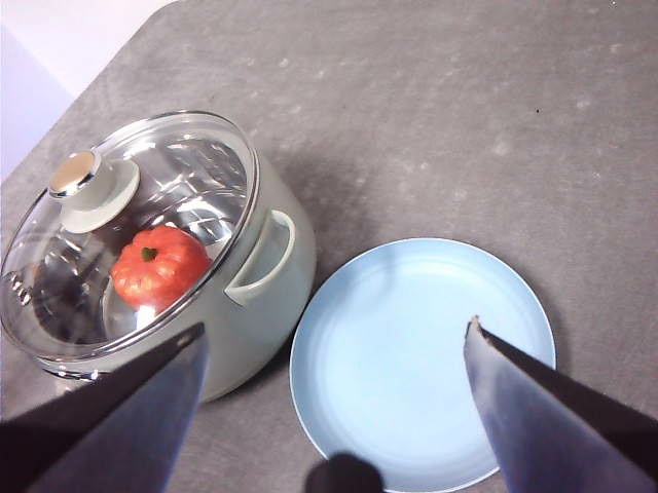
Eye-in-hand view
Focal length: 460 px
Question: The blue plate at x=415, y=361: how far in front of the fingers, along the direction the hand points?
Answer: Roughly 194 mm ahead of the tips.

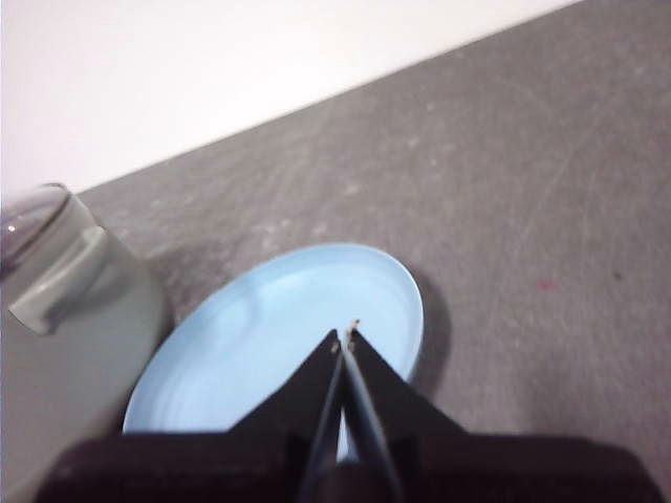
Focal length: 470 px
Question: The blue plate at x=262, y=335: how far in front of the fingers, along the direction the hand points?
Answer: Roughly 184 mm ahead of the tips.

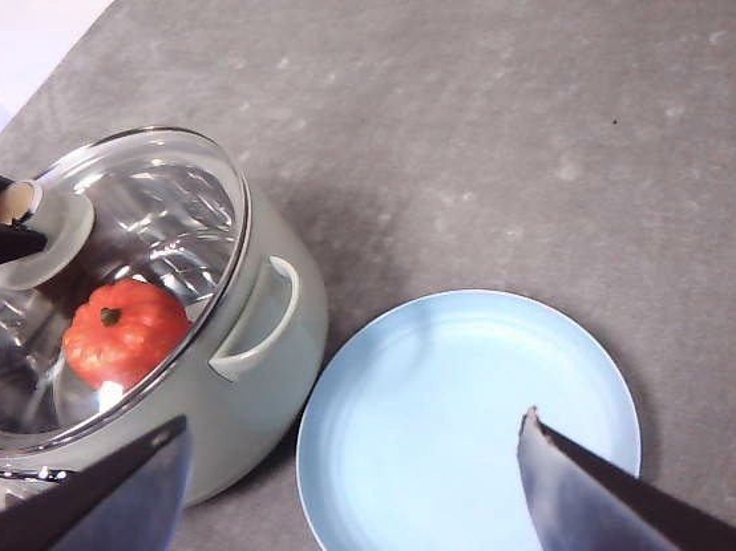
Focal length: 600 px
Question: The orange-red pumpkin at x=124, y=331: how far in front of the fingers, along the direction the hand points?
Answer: Roughly 231 mm ahead of the tips.

